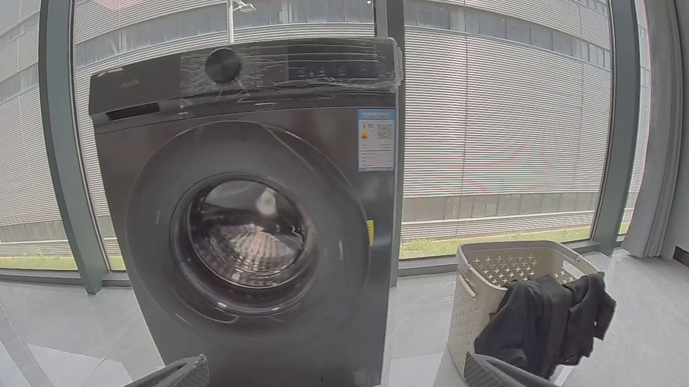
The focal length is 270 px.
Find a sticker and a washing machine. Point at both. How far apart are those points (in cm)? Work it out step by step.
Sticker: pixel (374, 121), depth: about 45.8 cm
Washing machine: pixel (247, 161), depth: about 44.0 cm
Difference across the image: about 22.6 cm
Depth difference = 45.8 - 44.0 = 1.8 cm
Distance = sqrt(difference across the image^2 + depth difference^2) = sqrt(22.6^2 + 1.8^2) = 22.7 cm
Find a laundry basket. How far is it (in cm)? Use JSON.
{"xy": [487, 265], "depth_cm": 77.5}
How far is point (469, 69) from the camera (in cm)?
102.8
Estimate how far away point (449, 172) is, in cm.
118.3
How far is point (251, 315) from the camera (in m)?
0.576
